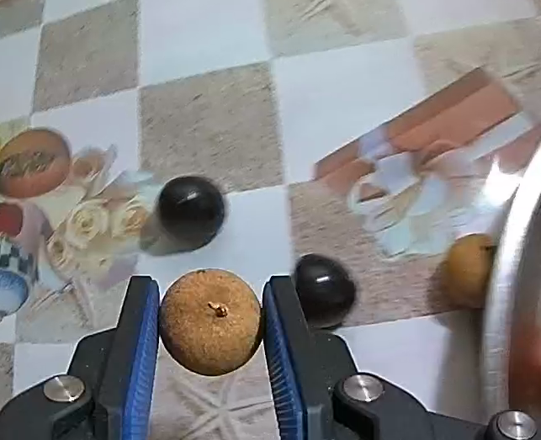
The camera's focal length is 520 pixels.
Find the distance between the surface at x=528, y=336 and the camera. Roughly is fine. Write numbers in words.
Seventeen centimetres
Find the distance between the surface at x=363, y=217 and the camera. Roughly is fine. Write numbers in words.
Twenty-one centimetres
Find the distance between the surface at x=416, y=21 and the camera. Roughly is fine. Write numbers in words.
Twenty-two centimetres
